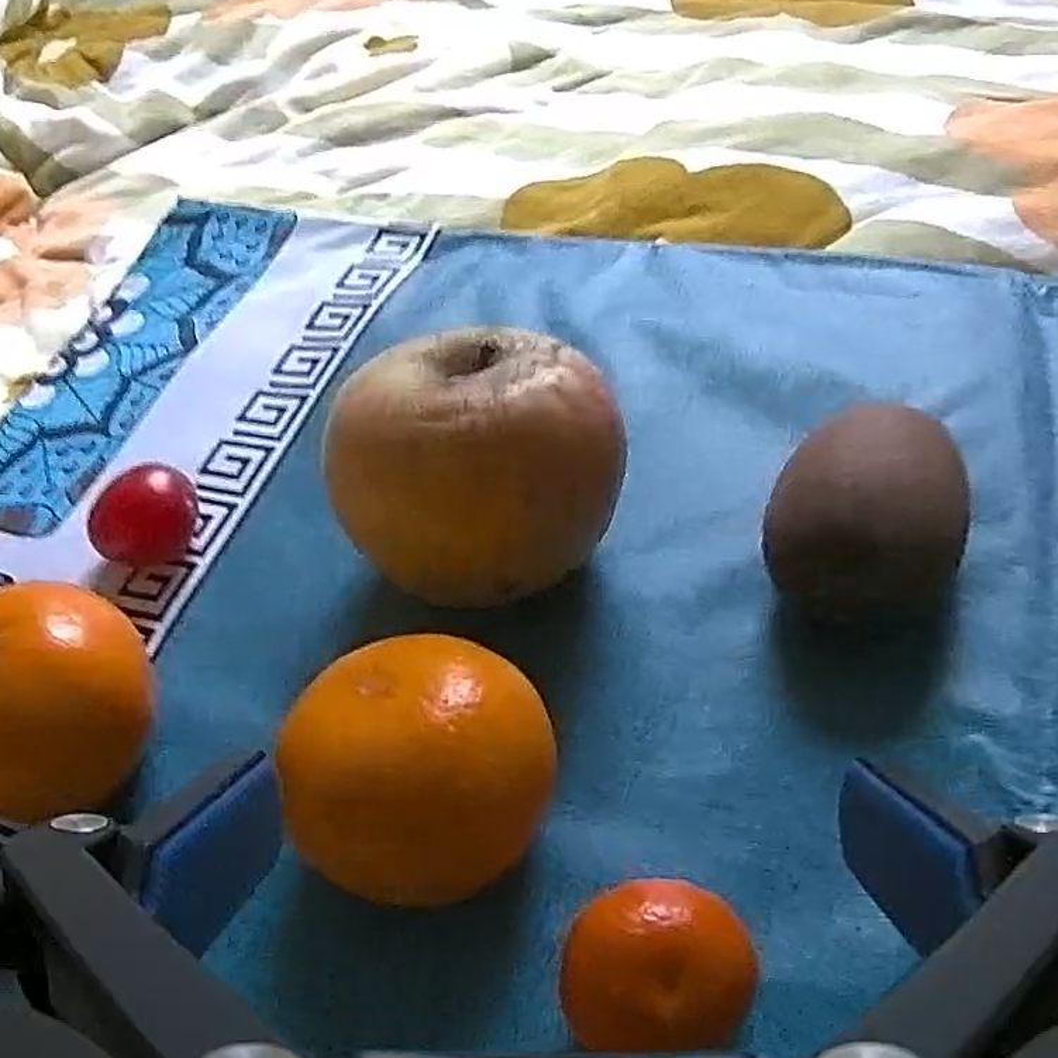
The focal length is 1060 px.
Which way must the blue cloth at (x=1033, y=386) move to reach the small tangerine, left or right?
left

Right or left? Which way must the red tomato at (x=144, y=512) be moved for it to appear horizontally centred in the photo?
right

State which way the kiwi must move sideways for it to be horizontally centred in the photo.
left

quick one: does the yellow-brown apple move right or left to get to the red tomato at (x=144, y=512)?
left

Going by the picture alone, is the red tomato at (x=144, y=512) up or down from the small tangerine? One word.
up

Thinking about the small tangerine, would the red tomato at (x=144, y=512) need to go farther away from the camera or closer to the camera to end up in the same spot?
closer

